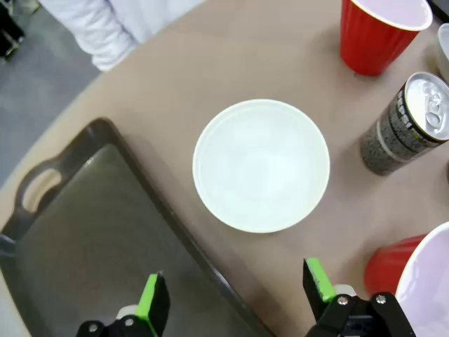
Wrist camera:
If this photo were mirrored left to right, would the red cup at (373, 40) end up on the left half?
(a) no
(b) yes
(b) yes
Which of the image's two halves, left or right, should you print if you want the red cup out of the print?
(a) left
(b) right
(a) left
